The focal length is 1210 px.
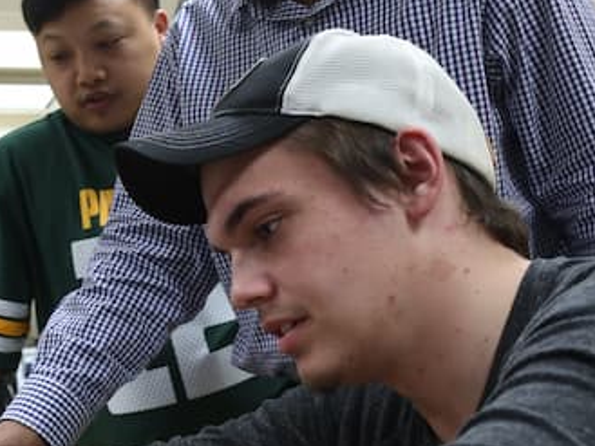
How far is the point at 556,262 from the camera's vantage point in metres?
0.86

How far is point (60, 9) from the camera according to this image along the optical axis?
1.88 metres

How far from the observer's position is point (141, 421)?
172 cm

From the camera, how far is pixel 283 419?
100cm

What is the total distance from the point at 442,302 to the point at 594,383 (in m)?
0.24

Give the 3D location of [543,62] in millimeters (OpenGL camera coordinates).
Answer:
(265, 175, -1341)

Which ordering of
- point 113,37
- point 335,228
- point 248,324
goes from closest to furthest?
point 335,228 < point 248,324 < point 113,37

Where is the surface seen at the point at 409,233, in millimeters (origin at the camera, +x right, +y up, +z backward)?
(75, -7, -831)

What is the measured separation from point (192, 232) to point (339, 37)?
0.66 meters

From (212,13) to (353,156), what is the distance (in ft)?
2.49

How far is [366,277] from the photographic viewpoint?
0.82m

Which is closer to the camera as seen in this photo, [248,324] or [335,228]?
[335,228]

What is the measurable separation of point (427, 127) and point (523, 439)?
337 millimetres

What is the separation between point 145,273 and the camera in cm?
147

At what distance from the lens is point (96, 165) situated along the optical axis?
1.89m

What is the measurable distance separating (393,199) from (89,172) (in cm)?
113

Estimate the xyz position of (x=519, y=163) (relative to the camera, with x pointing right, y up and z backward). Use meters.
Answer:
(0.24, 0.07, -1.36)

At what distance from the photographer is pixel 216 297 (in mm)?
1714

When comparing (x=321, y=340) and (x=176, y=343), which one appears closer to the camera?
(x=321, y=340)

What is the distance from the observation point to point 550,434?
567mm

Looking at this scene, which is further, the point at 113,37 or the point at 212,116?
the point at 113,37

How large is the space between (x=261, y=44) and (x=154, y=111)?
0.20 m

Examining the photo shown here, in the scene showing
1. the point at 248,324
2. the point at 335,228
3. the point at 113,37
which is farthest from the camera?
the point at 113,37
